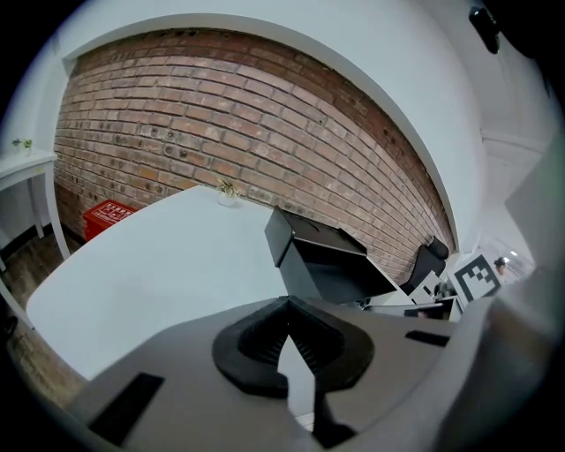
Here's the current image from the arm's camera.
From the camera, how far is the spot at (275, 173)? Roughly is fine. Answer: 21 inches, roughly.
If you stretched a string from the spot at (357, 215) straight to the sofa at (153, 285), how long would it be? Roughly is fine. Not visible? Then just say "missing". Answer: missing
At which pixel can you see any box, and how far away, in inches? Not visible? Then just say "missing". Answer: (311, 239), 10 inches
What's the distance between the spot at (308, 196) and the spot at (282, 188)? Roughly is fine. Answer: Roughly 5 inches in a straight line.
